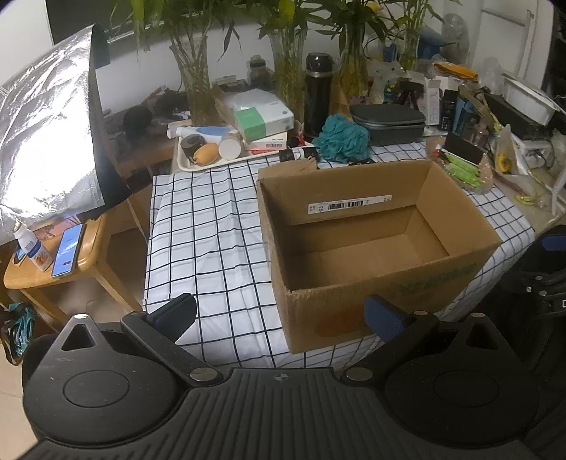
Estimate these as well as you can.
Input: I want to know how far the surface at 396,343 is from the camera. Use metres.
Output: 0.074
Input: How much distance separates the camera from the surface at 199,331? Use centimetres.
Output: 34.8
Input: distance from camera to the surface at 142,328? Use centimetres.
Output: 8.1
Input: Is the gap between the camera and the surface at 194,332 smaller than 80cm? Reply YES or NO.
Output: YES.
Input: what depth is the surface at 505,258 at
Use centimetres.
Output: 40.6
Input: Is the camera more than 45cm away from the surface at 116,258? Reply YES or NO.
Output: YES.
